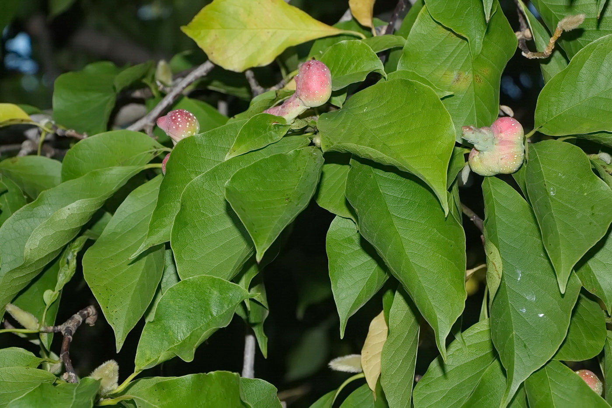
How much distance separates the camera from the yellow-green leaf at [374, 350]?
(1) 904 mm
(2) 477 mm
2

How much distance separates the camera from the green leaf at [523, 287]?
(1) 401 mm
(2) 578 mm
1

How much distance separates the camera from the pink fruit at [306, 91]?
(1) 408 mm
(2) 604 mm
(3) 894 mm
1

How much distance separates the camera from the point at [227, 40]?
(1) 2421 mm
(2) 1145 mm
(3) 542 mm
3

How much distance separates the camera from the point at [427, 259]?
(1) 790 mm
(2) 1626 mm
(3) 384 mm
3

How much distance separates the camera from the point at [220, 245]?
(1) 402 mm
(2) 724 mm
1

